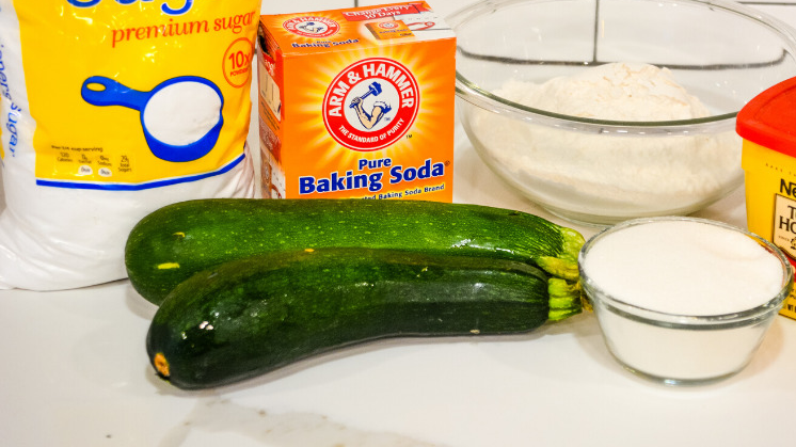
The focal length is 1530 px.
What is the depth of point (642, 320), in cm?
68.4
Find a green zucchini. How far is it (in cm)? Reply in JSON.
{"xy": [334, 225], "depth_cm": 73.6}
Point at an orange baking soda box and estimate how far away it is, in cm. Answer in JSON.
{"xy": [356, 104], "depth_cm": 77.3}
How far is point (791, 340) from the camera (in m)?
0.740
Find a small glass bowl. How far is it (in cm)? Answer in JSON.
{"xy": [682, 332], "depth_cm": 68.3}
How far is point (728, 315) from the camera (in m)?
0.679
